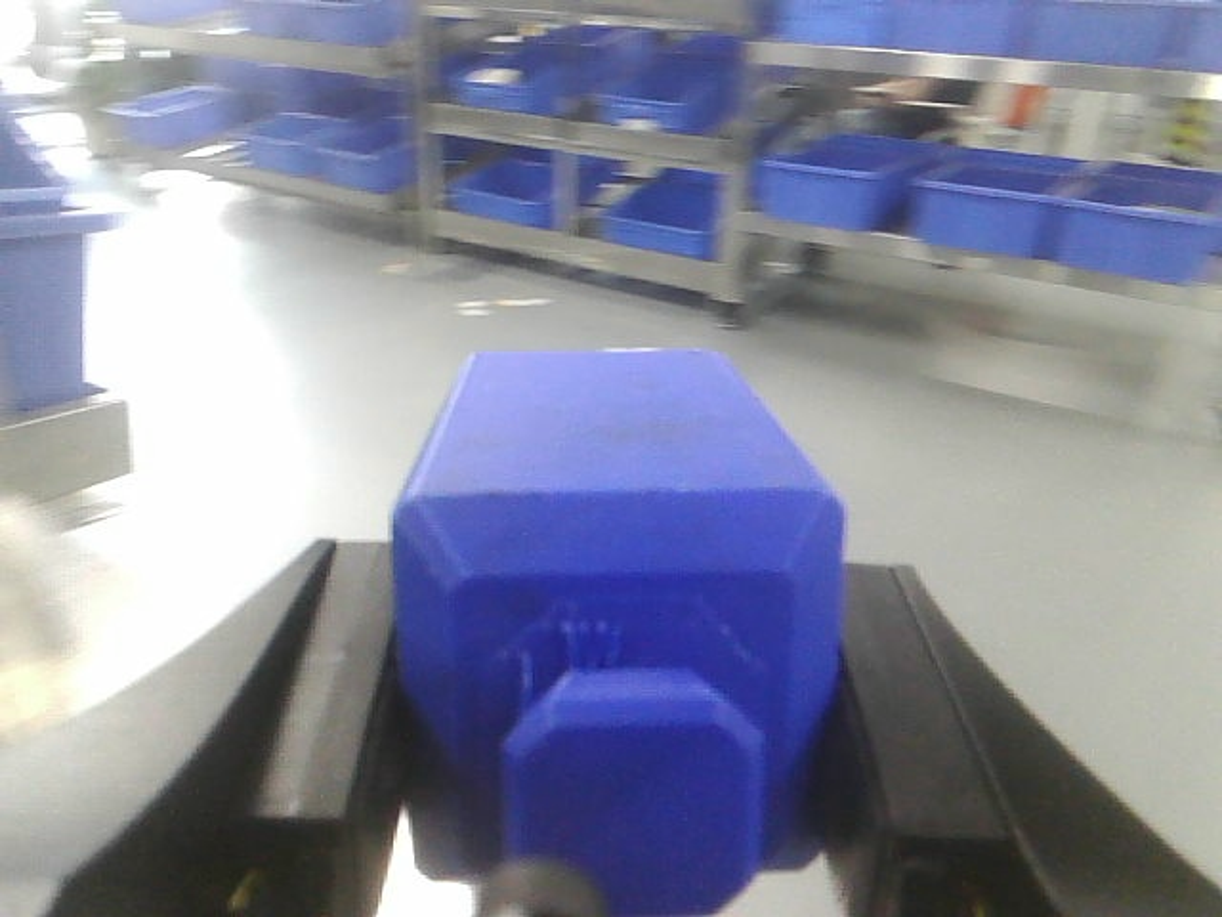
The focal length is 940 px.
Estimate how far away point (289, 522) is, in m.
2.017
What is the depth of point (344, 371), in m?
2.673
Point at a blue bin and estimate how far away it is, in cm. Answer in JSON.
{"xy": [842, 182], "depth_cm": 274.4}
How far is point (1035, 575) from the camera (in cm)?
184.9
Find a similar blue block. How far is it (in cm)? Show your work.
Position in the image: (617, 535)
Edges: (398, 633), (837, 633)
Span in the image = 837 - 398 = 439 px
Real span ≈ 4.2 cm
Depth = focal length * real span / span in the image = 940 * 4.2 / 439 = 9.0 cm
